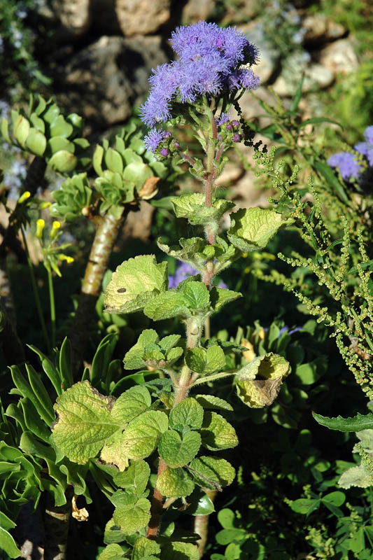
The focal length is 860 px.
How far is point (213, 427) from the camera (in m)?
0.868
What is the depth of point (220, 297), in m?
0.871
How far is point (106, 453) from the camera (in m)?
0.874
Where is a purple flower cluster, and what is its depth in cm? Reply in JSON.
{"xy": [199, 69], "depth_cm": 82.0}
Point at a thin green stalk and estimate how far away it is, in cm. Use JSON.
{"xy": [36, 293], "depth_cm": 118.2}
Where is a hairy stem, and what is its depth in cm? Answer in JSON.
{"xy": [180, 397], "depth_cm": 87.7}
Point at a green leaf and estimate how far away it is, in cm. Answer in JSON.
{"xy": [82, 422], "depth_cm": 87.5}
